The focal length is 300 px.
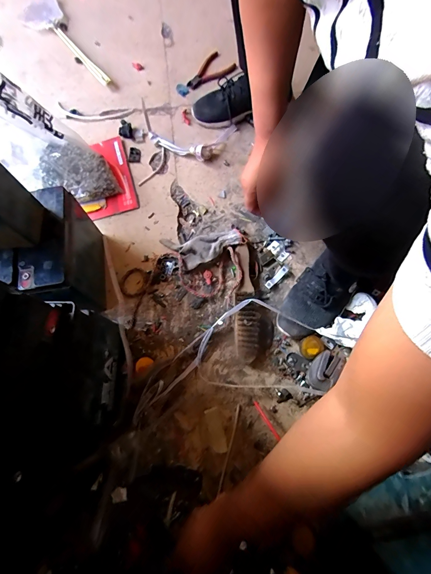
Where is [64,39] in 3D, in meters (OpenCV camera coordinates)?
(-0.443, -0.728, 0.870)

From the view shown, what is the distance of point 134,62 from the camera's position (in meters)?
0.821

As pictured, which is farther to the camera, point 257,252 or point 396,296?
point 257,252

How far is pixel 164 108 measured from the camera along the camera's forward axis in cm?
77.5

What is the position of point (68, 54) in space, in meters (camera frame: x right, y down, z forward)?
(-0.418, -0.662, 0.841)

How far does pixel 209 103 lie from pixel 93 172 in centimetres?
33.0

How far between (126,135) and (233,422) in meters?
0.694

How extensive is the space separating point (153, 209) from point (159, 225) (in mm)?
43

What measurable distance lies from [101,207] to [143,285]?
0.218m

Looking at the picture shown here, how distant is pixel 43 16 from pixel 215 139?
74.1cm

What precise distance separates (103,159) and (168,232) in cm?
23.4

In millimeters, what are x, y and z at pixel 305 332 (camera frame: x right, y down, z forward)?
(165, 83, 544)

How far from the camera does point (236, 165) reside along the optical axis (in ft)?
2.311

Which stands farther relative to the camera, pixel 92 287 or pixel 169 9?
pixel 169 9

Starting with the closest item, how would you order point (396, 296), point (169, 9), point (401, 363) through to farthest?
point (396, 296)
point (401, 363)
point (169, 9)

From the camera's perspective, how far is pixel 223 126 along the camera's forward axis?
727mm

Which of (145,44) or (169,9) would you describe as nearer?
(145,44)

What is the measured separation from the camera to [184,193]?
0.685 metres

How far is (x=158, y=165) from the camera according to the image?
2.363 ft

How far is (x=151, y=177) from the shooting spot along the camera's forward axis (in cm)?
70.0

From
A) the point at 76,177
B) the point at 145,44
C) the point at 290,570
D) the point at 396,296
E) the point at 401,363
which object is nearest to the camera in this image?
the point at 396,296

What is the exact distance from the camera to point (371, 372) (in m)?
0.227

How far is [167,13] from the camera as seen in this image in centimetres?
94.5
